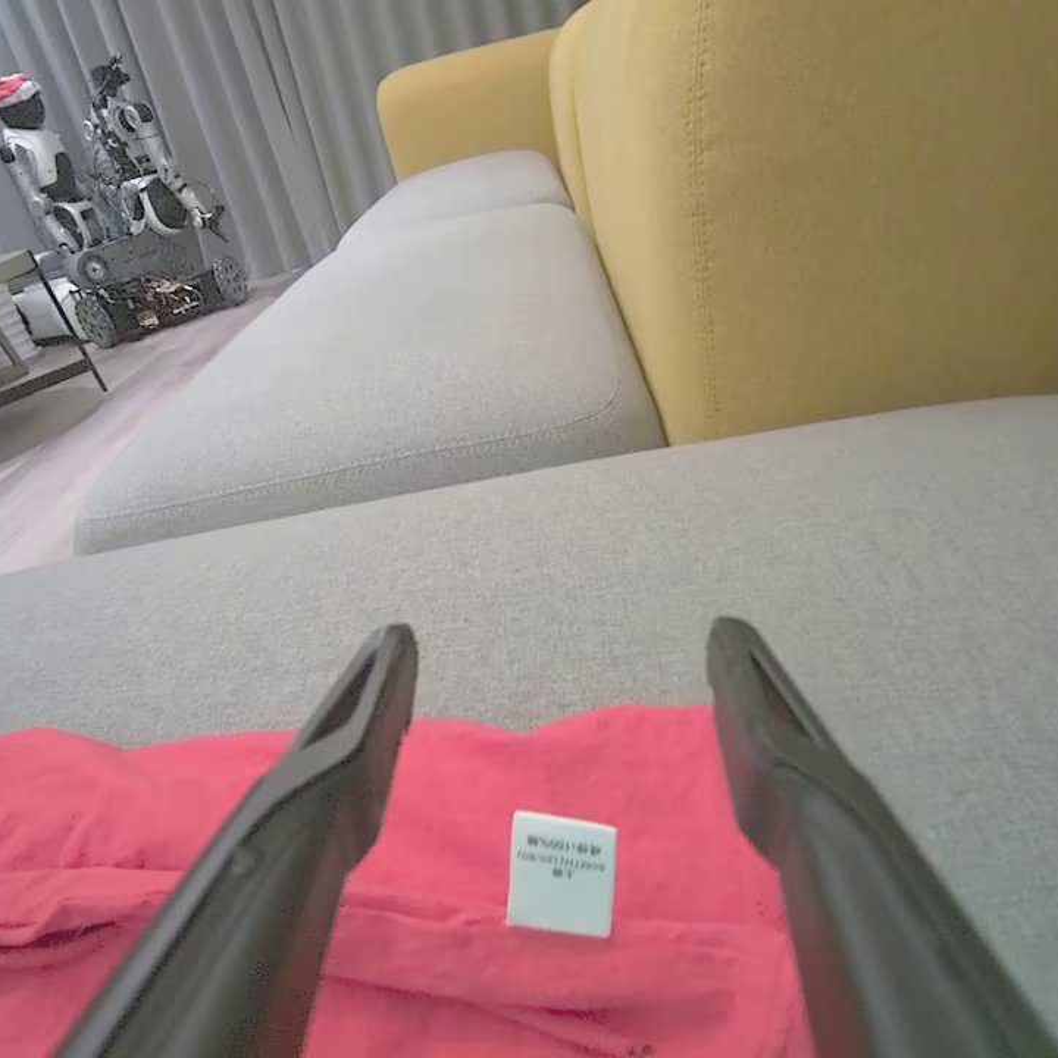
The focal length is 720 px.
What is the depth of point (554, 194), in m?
1.62
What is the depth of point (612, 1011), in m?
0.17
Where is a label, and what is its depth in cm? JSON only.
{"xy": [559, 875], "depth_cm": 17.8}
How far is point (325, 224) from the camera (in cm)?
346.6
